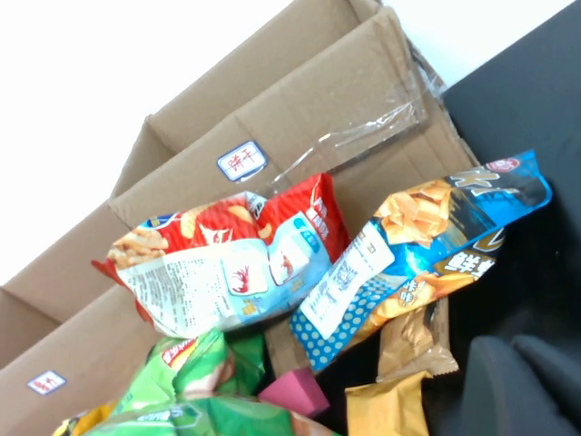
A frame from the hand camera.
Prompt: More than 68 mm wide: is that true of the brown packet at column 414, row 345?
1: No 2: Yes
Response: 1

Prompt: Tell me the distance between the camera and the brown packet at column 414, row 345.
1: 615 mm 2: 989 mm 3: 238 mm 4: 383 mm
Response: 4

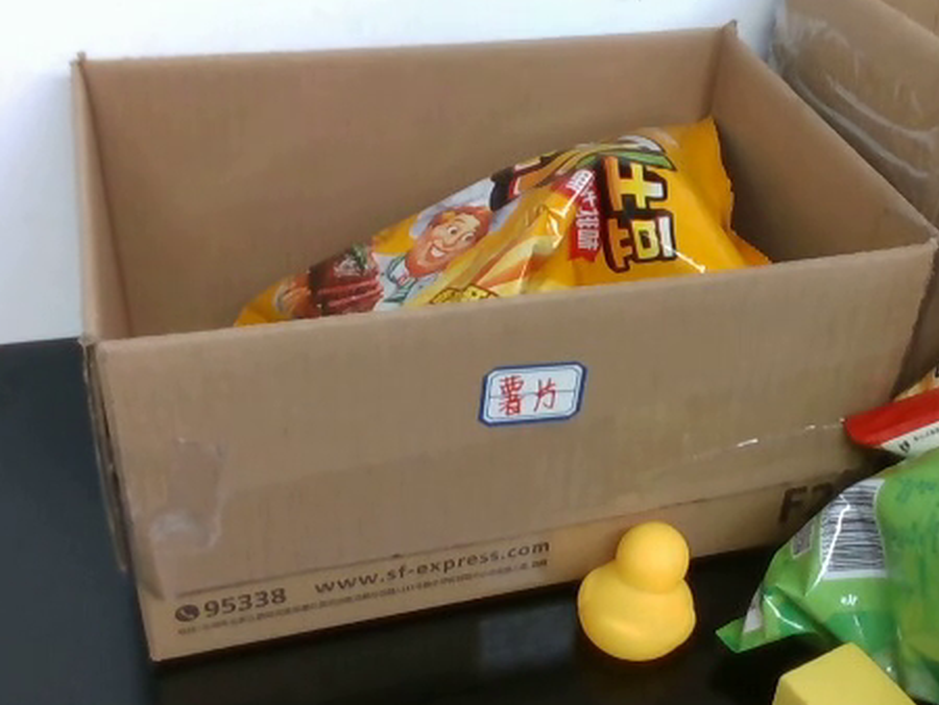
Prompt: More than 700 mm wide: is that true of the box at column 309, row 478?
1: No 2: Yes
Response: 1

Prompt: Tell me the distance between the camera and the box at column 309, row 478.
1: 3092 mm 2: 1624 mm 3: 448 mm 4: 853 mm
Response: 3

